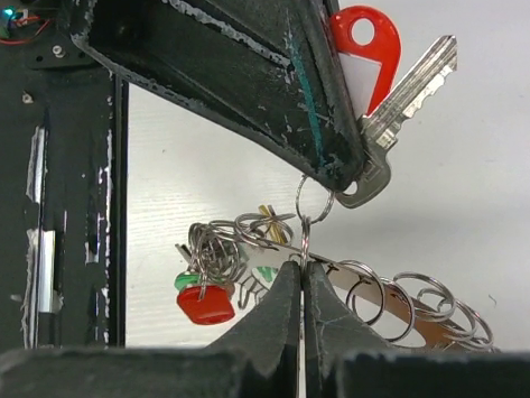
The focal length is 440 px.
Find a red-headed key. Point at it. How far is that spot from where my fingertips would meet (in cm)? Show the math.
Where the fingertips would meet: at (303, 269), depth ≈ 14.9 cm
Red-headed key: at (368, 48), depth ≈ 11.1 cm
Ahead = object depth - fingertip depth = 11.1 - 14.9 = -3.8 cm
Right of the fingertips ≈ 1.7 cm
Down from the fingertips ≈ -6.1 cm
Straight-line distance = √(ahead² + right² + down²) = √((-3.8)² + 1.7² + (-6.1)²) = 7.4 cm
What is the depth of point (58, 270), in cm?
36.9
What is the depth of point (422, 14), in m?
0.426
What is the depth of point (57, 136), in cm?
39.6
